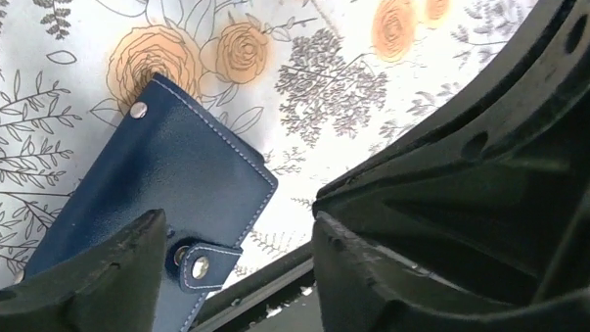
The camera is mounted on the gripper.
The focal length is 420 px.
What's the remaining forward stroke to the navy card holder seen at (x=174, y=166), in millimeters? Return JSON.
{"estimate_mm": 22}
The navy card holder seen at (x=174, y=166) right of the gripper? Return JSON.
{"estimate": false}
